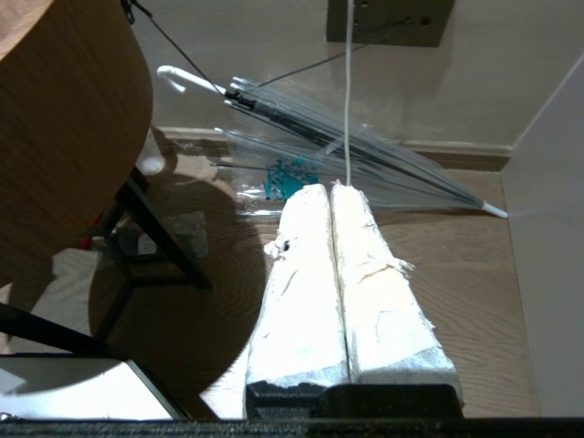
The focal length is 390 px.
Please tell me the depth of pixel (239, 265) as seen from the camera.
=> I'd say 76.3 centimeters.
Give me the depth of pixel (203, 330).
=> 71.7 centimeters or so.
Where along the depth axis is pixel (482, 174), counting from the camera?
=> Its depth is about 83.0 centimeters.
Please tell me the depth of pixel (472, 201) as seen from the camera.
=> It's 76.7 centimeters away.
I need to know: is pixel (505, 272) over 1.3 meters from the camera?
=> no
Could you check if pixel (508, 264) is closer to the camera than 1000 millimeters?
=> yes
